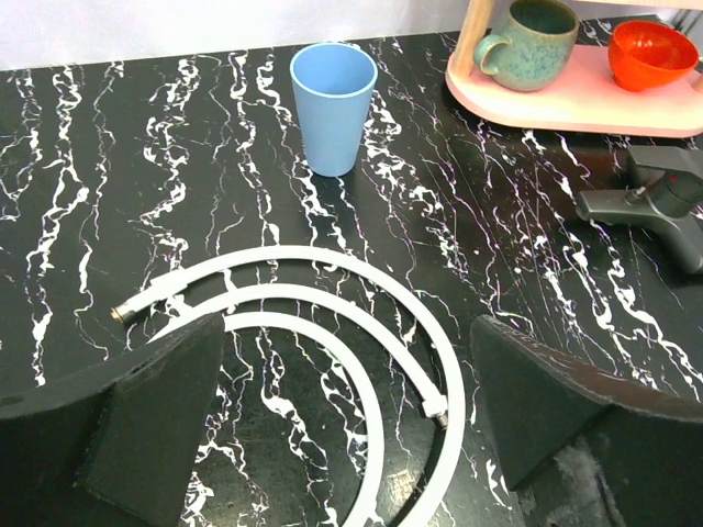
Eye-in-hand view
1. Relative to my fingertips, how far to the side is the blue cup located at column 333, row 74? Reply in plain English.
Compared with the fingertips, the blue cup sits off to the side by 22 mm left.
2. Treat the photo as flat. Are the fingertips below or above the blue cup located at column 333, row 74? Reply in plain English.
The fingertips appear below the blue cup located at column 333, row 74 in the photo.
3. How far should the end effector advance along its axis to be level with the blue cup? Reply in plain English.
Ignoring sideways offset, the blue cup is ahead of the fingertips along the gripper's pointing direction by 384 mm.
